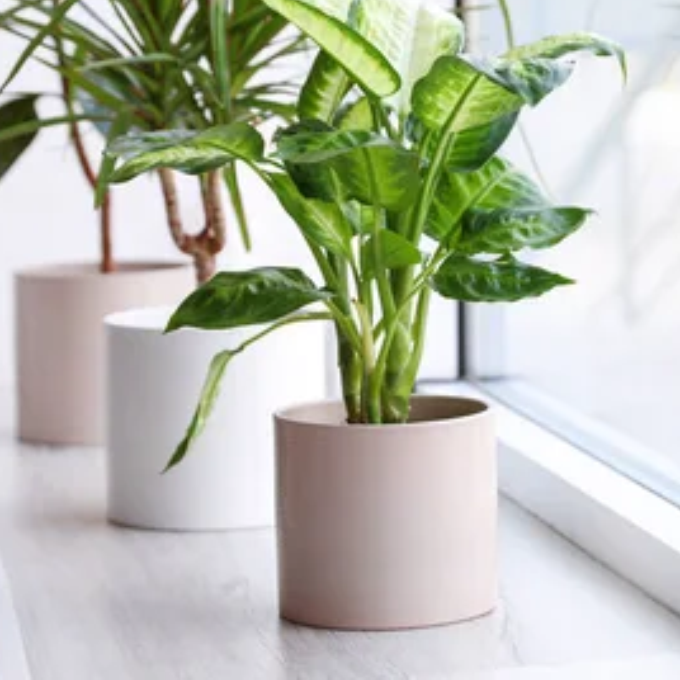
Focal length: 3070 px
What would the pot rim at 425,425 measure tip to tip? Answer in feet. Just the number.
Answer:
0.4
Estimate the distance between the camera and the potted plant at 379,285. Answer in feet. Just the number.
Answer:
6.1
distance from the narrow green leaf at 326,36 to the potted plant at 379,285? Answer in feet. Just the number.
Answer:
0.6
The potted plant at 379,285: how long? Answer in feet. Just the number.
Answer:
1.2
